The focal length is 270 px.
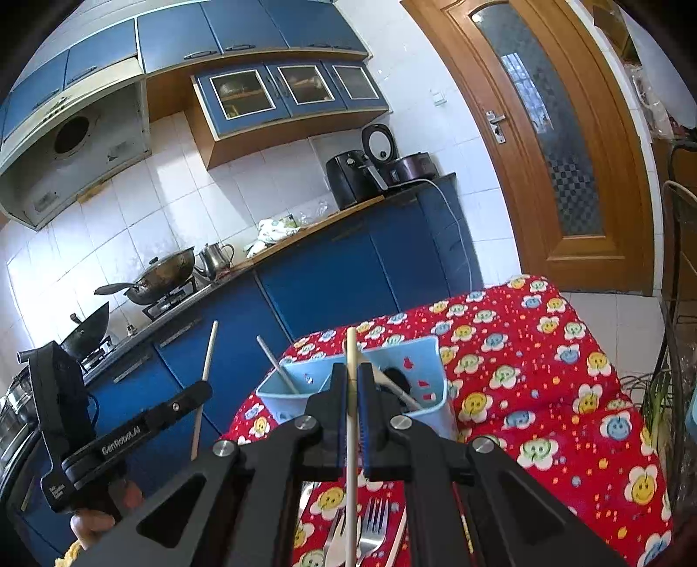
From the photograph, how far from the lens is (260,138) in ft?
3.475

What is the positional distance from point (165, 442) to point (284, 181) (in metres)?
1.328

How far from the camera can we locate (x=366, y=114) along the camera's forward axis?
4.275 feet

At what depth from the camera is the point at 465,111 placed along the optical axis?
1059 millimetres

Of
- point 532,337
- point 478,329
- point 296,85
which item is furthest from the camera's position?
point 296,85

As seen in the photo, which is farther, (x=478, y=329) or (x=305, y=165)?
(x=305, y=165)

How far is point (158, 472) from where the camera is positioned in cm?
56.9

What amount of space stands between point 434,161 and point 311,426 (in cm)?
166.8

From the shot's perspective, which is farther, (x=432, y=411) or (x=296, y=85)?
(x=296, y=85)

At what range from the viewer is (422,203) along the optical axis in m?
1.208

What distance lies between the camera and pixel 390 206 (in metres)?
1.084

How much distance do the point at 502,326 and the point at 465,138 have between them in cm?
130.4

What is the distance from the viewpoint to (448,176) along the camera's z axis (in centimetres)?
131.6

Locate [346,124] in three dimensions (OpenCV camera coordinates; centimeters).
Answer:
(-2.0, -109.7, 138.9)

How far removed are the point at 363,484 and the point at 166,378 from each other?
67.3 cm

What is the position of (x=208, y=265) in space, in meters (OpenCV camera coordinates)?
(-0.623, -0.163, 1.055)

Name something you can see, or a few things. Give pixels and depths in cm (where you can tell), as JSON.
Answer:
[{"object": "thin stick", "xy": [278, 367], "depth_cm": 30.8}, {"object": "table", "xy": [580, 332]}, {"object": "pale chopstick", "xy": [351, 349]}, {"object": "holder", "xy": [427, 371], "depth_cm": 25.0}]

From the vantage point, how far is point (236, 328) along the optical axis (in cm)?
74.9
